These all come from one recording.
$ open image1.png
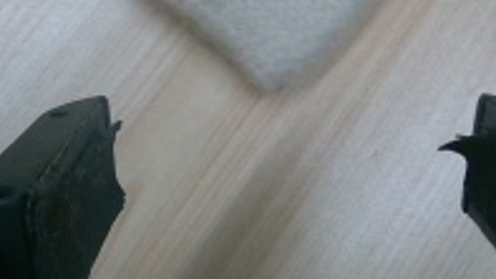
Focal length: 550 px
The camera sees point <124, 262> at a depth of 15.3cm.
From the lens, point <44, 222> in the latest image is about 7.7cm away.
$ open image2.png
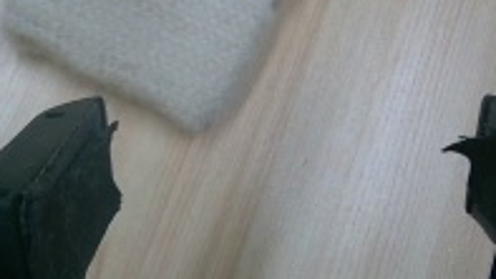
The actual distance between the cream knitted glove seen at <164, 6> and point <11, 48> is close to 5.3cm.
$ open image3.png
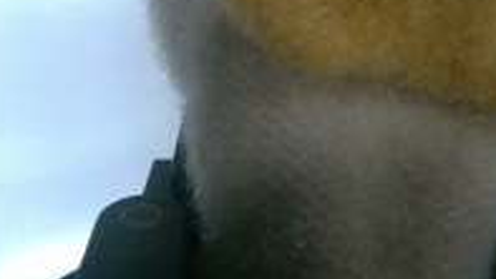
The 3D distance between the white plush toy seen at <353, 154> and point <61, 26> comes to 23.2cm.
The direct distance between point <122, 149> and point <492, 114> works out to 23.2cm.
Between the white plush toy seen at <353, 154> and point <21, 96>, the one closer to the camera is the white plush toy seen at <353, 154>.
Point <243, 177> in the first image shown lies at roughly 16.0cm from the camera.
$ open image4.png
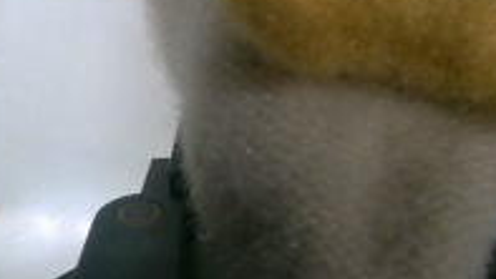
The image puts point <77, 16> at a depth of 16.8cm.
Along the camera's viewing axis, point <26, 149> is 17.1cm out.
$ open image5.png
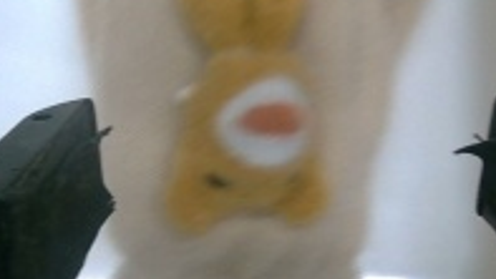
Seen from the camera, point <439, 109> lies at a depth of 19.9cm.
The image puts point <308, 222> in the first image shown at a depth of 16.0cm.
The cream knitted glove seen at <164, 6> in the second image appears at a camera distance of 17.2cm.
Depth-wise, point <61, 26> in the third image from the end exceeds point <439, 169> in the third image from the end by 20.2cm.
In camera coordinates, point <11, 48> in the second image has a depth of 18.0cm.
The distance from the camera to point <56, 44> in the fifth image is 18.7cm.
